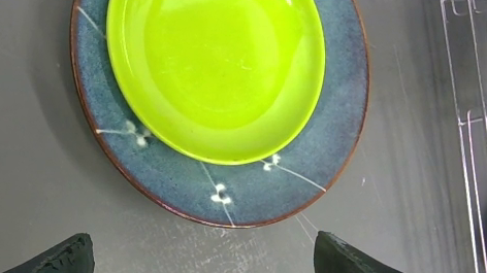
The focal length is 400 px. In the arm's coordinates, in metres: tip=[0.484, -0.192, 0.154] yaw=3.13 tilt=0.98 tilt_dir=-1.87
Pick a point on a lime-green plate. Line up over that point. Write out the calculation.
Lime-green plate: pixel (216, 40)
Where the gripper would land: (128, 229)
Error right in the image ~ 0.051 m
Error up in the image ~ 0.124 m
Image right, in the arm's axes = (cos(yaw), sin(yaw)) = (cos(3.13), sin(3.13)) = (-1.000, 0.012)
Image up, in the arm's axes = (-sin(yaw), cos(yaw)) = (-0.012, -1.000)
Move = error right * image right + error up * image up = 0.051 * (-1.000, 0.012) + 0.124 * (-0.012, -1.000) = (-0.052, -0.123) m
Target = tip + move = (0.484, -0.192) + (-0.052, -0.123) = (0.432, -0.315) m
Length of the move = sqrt((-0.052)**2 + (-0.123)**2) = 0.134 m
Lined up to begin with (within 0.02 m)? 0.134 >= 0.02, so no
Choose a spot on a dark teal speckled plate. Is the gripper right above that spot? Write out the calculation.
Dark teal speckled plate: pixel (261, 193)
Where the gripper would land: (128, 229)
Error right in the image ~ 0.084 m
Error up in the image ~ 0.024 m
Image right, in the arm's axes = (cos(yaw), sin(yaw)) = (cos(3.13), sin(3.13)) = (-1.000, 0.012)
Image up, in the arm's axes = (-sin(yaw), cos(yaw)) = (-0.012, -1.000)
Move = error right * image right + error up * image up = 0.084 * (-1.000, 0.012) + 0.024 * (-0.012, -1.000) = (-0.084, -0.023) m
Target = tip + move = (0.484, -0.192) + (-0.084, -0.023) = (0.400, -0.215) m
Length of the move = sqrt((-0.084)**2 + (-0.023)**2) = 0.087 m
Lined up (within 0.02 m)? 0.087 >= 0.02, so no
